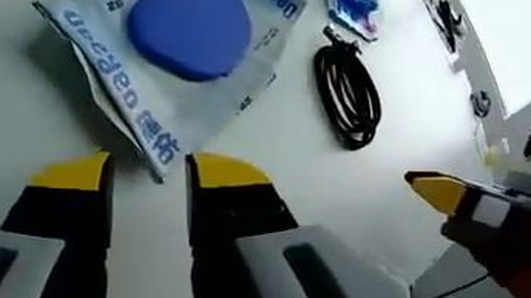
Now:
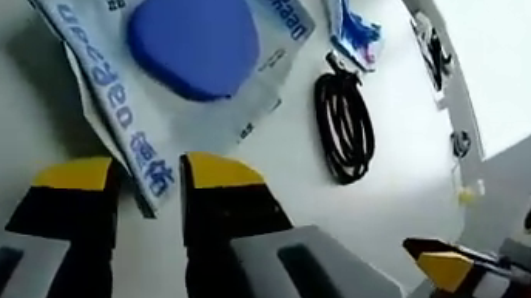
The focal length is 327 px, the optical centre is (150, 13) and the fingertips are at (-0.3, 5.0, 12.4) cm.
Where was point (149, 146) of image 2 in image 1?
[155, 122]
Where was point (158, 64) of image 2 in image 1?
[157, 52]
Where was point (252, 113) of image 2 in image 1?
[249, 88]
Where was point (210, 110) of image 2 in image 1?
[209, 88]
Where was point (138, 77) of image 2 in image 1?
[141, 66]
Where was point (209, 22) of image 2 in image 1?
[201, 11]
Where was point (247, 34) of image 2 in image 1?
[239, 18]
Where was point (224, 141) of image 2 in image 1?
[224, 114]
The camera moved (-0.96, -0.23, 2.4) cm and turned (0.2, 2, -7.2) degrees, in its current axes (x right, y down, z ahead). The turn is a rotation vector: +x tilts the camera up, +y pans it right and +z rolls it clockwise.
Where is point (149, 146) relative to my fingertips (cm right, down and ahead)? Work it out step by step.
In image 1: (155, 122)
Lens distortion: too large to triangulate
Estimated depth ≈ 13.0 cm
Right of the camera ≈ -0.1 cm
Down from the camera ≈ 5.6 cm
From the fingertips = (right, down, depth) - fingertips = (-0.1, 5.6, 13.0) - (-0.3, 5.0, 12.4) = (0.2, 0.6, 0.6) cm
Between the fingers? maybe
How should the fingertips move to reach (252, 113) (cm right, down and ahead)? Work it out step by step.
In image 1: (249, 88)
Lens distortion: too large to triangulate
Estimated depth ≈ 18.1 cm
Right of the camera ≈ 6.0 cm
Down from the camera ≈ 6.0 cm
From the fingertips = (right, down, depth) - fingertips = (6.0, 6.0, 18.1) - (-0.3, 5.0, 12.4) = (6.3, 1.0, 5.7) cm
Between the fingers? no
